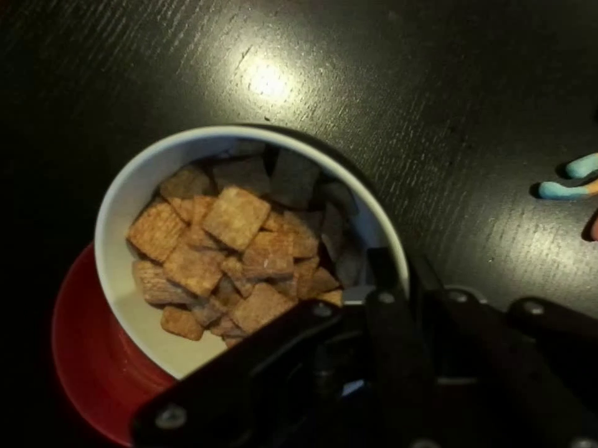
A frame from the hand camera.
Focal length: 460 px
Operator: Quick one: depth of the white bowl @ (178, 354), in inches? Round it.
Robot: About 8 inches.
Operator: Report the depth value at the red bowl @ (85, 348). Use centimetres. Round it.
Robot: About 23 centimetres.
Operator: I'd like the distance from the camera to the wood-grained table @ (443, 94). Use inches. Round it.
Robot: About 12 inches.
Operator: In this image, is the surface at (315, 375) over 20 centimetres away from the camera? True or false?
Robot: False.
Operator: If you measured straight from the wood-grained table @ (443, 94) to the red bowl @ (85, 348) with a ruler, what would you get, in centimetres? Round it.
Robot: About 26 centimetres.
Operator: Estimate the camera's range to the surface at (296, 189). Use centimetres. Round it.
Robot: About 18 centimetres.
